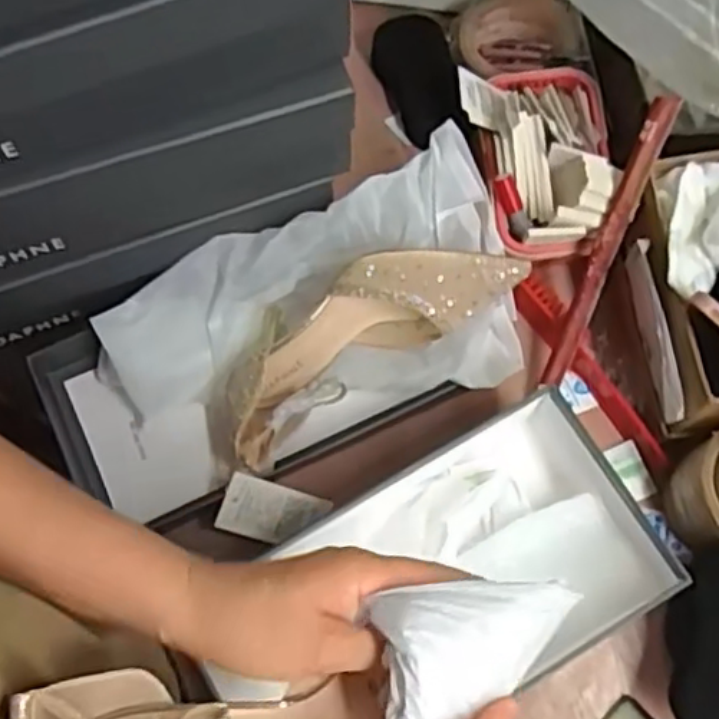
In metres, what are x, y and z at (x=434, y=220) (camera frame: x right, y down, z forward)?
(0.055, -0.102, 0.639)

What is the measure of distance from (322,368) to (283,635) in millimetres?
293

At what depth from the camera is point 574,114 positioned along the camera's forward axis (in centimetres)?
68.9

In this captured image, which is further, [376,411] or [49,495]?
[376,411]

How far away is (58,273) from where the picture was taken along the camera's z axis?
616 mm

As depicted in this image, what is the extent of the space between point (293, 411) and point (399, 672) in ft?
0.934

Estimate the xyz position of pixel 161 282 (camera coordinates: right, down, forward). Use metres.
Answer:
(-0.146, -0.057, 0.639)

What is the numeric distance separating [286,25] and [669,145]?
0.962 feet

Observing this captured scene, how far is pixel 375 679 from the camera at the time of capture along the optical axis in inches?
16.06

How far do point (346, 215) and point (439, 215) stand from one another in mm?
70

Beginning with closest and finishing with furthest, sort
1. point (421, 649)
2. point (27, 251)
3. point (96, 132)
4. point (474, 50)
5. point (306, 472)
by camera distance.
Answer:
point (421, 649)
point (96, 132)
point (27, 251)
point (306, 472)
point (474, 50)

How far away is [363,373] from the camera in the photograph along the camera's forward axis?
64.4cm

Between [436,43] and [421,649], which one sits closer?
[421,649]

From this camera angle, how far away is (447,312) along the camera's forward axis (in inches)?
24.12

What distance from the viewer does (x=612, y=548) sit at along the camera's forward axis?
1.943 ft

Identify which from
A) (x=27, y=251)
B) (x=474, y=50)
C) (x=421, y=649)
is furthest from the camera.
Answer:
(x=474, y=50)

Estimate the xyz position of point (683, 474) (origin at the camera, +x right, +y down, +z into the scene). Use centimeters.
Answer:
(23.9, 8.5, 62.9)

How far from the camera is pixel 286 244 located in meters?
0.639

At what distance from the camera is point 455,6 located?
0.784 m

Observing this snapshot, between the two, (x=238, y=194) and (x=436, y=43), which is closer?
(x=238, y=194)

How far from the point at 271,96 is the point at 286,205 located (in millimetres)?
114

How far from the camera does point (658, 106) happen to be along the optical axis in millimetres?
610

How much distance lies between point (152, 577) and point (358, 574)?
0.094 meters
